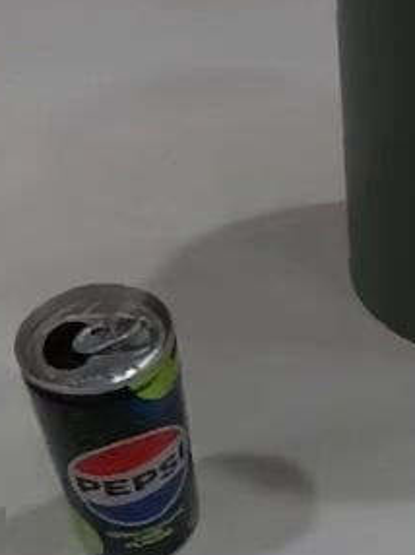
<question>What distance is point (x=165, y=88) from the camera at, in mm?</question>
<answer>629 mm</answer>
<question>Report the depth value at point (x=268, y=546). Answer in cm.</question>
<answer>29.5 cm</answer>
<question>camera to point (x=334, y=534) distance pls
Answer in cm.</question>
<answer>29.7 cm</answer>
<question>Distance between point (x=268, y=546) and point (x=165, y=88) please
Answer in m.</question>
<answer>0.424 m</answer>
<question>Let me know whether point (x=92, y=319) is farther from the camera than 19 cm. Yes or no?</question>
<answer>Yes</answer>
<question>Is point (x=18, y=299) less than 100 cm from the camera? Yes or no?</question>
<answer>Yes</answer>
